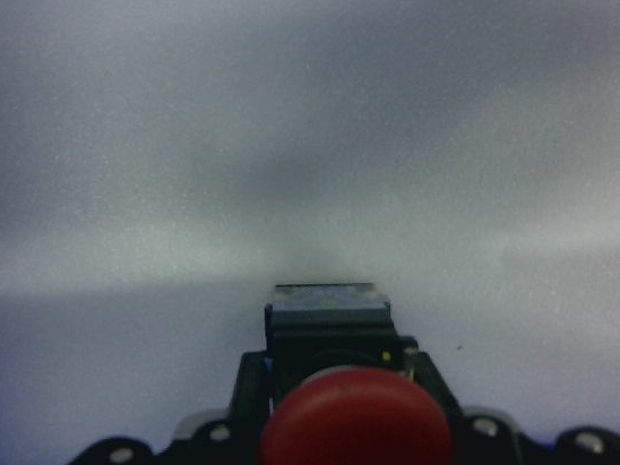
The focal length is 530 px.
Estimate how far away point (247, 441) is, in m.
0.11
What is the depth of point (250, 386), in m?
0.14
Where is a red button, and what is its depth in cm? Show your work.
Pixel: (355, 416)
Edge pixels: (273, 416), (444, 416)
Size in the image = 444 - 273 = 171 px
True size ≈ 3.7 cm
Distance = focal length · true size / size in the image = 530 · 3.7 / 171 = 11.5 cm
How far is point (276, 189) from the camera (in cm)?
18.9
